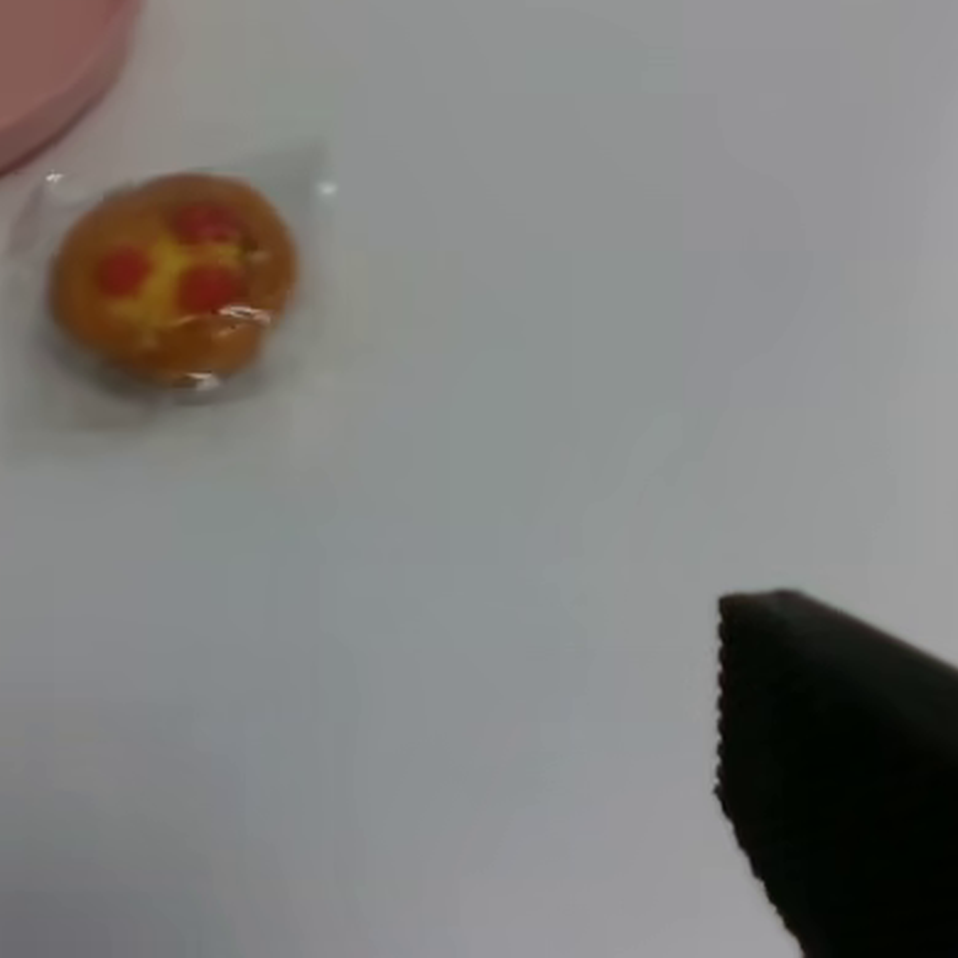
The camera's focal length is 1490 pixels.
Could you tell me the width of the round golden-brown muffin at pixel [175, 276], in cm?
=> Maybe 7.0 cm.
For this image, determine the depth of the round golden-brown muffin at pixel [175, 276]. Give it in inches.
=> 17.5 in or so.
